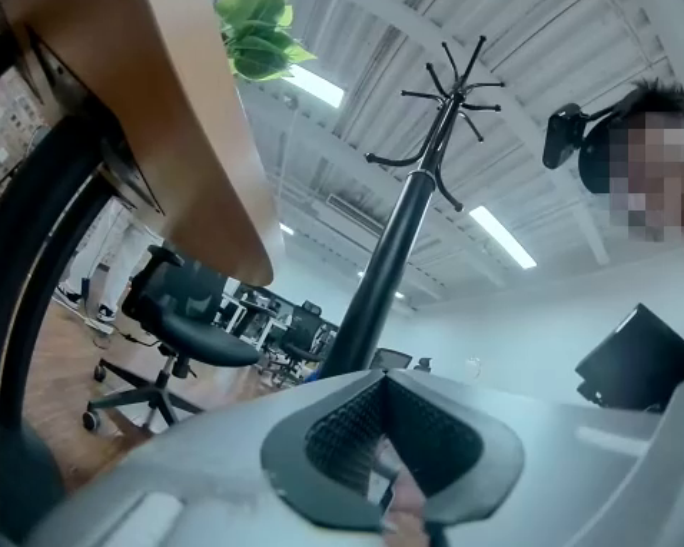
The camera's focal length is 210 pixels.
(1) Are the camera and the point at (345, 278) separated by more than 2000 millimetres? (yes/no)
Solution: Yes
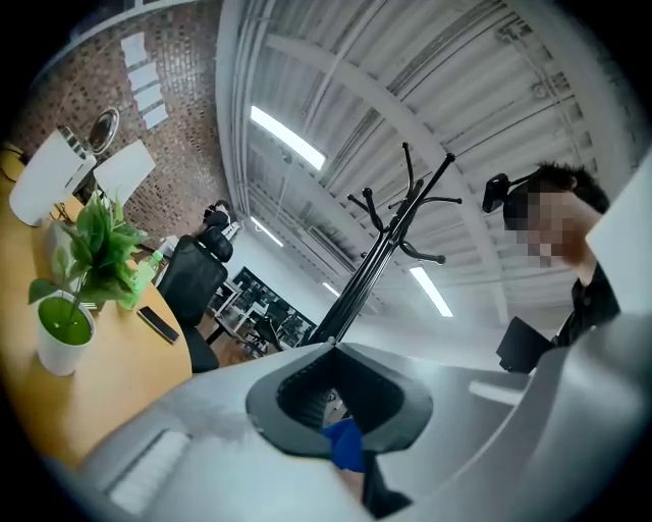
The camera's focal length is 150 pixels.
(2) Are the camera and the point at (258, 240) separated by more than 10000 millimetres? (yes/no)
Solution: No
